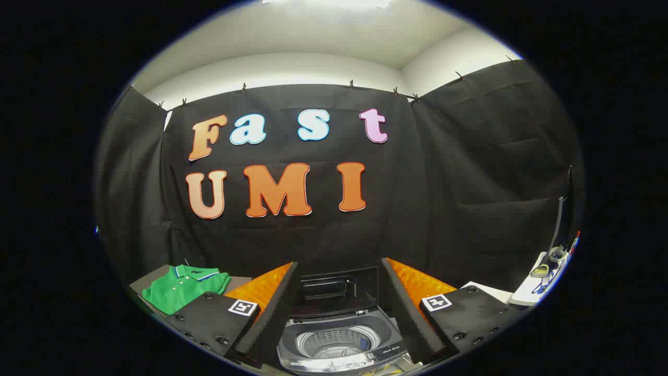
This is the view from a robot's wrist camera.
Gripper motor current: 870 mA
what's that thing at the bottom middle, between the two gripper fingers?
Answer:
It's a top-loading washing machine with its lid open.
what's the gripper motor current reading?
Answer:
The gripper motor current reads 870 mA.
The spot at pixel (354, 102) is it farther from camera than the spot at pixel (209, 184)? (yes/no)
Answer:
Yes.
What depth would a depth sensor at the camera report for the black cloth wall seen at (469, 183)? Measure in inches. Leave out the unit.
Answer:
32.5
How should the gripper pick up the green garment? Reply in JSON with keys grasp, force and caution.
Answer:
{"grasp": "pinch a fold of the fabric", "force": "light but firm enough not to slip", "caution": "lift slowly so it doesn't drag or snag"}
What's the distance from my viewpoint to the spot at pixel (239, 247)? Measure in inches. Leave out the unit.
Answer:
34.8
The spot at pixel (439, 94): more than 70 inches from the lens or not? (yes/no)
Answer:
No.
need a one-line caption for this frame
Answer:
Fisheye view from a gripper facing an open washer, with colourful letters on black cloth behind it.
